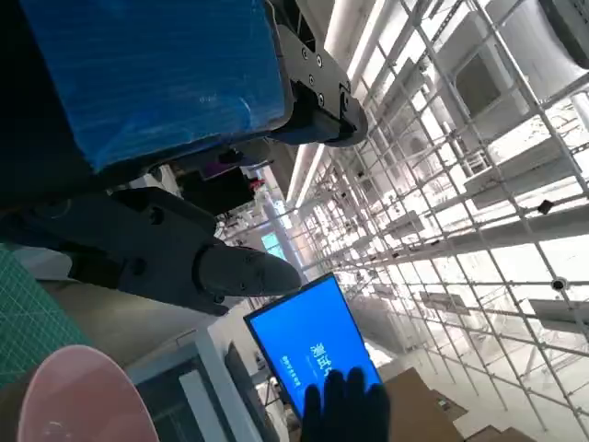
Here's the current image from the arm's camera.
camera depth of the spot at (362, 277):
563.7 centimeters
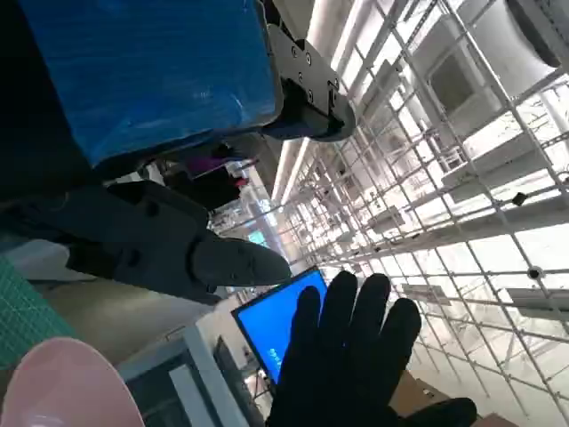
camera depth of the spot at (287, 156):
528.8 centimeters
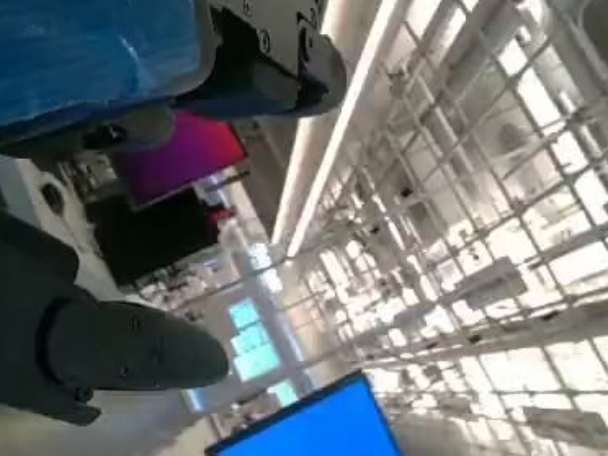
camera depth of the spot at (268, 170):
560.1 centimeters
